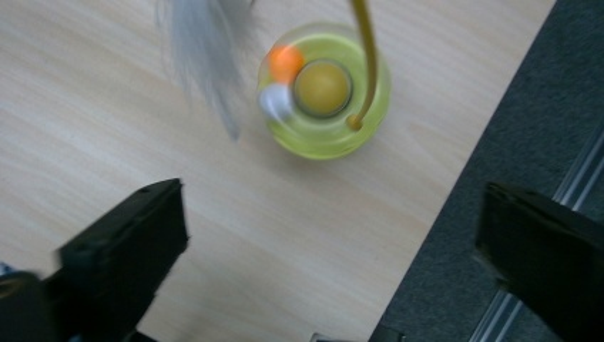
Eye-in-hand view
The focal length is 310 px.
Quick check: the orange ball wider than 0.04 m? Reply YES or NO.
NO.
What's the distance from my viewpoint to the orange ball? I need it in m. Number only.
0.194
